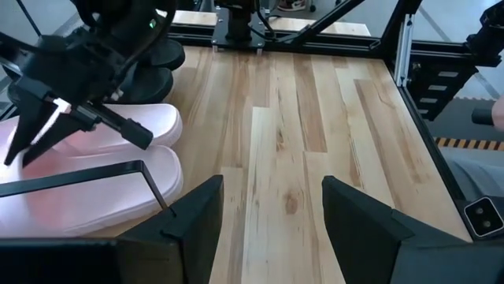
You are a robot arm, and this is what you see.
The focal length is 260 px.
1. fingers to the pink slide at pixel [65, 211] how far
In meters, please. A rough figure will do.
about 0.26 meters
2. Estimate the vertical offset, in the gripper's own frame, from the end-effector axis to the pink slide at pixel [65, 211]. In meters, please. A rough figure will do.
0.10 meters down
